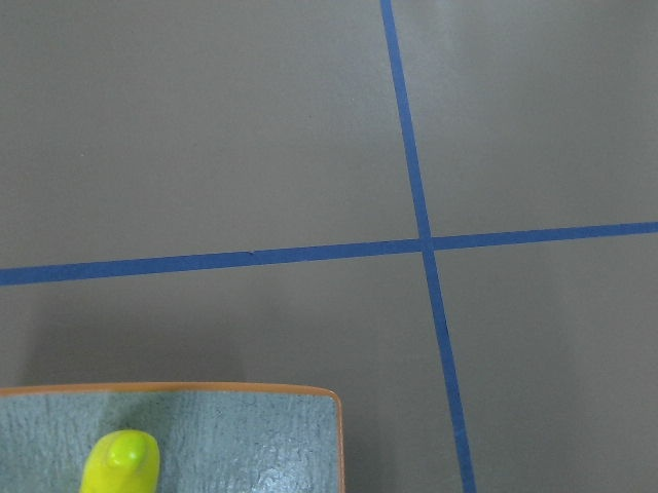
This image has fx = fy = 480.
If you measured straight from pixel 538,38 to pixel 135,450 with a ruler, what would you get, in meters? 0.463
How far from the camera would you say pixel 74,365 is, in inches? 11.1
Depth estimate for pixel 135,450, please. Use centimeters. 21.0
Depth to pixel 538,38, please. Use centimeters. 44.3
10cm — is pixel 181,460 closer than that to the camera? Nope
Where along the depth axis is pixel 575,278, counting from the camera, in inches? 15.7
